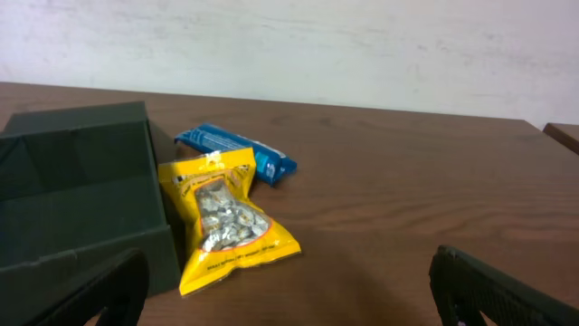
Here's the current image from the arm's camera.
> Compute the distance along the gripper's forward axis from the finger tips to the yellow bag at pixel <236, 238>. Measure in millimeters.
About 144 millimeters along the axis.
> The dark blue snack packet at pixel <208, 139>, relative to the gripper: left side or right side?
Confirmed: left.
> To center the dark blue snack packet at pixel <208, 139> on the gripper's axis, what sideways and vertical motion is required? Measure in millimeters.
Move the gripper 110 millimeters to the left and 69 millimeters down.
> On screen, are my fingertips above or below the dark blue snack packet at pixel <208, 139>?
In the photo, the fingertips are below the dark blue snack packet at pixel <208, 139>.
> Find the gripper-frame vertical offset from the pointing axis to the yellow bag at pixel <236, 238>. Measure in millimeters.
In the gripper's own frame, the vertical correction needed to align with the yellow bag at pixel <236, 238> is 105 millimeters down.
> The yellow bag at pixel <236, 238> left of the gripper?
yes
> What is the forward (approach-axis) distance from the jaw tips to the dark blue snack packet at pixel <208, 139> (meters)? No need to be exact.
I'd say 0.31 meters.
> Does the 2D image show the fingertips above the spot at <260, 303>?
Yes.
